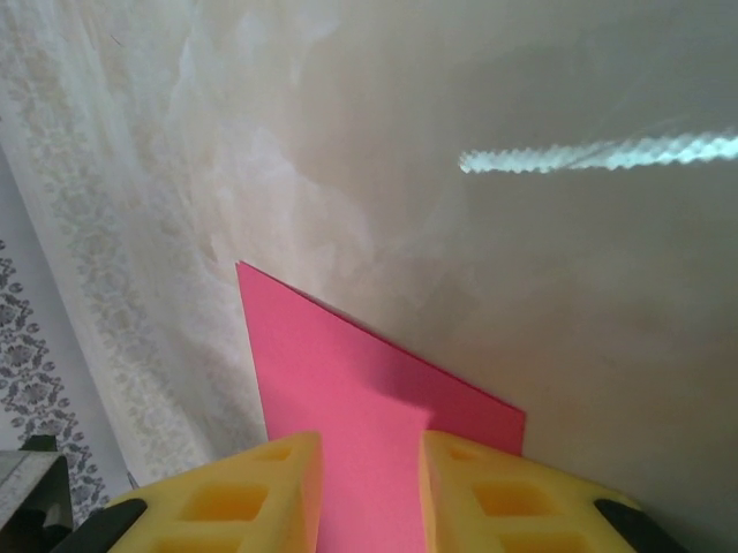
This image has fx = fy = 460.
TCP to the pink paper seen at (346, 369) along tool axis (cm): 2.1
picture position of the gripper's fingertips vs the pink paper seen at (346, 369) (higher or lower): lower
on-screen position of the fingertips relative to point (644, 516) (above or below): above
